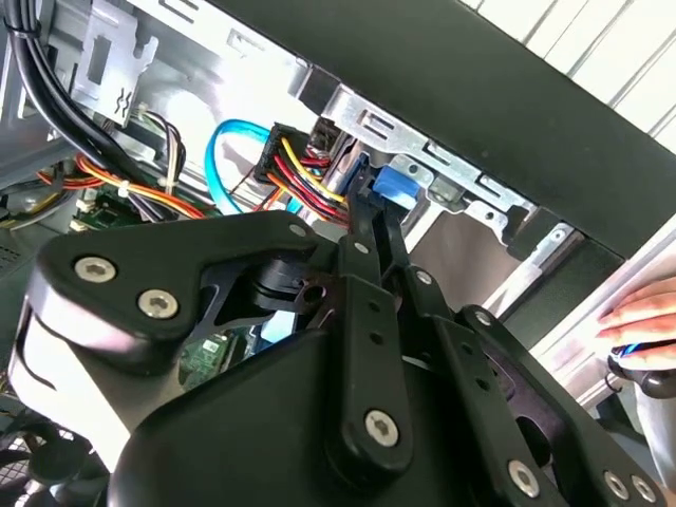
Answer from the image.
From this vantage point, how far off is the spot at pixel 352,379? Roughly 7.0 cm
Which of the spot at pixel 169,343 and the spot at pixel 433,286 is at the greater distance from the camera? The spot at pixel 433,286
Compute the depth of the spot at pixel 210,276 in camera coordinates. Roughly 8.9 cm
Can you tell how far the spot at pixel 138,298 is from the camera? Roughly 7.1 cm
Please compute the straight-line distance between the spot at pixel 195,299 and the spot at pixel 169,343. Roughly 1.1 cm
From the spot at pixel 352,379, how far is the spot at pixel 437,421? Roughly 2.3 cm
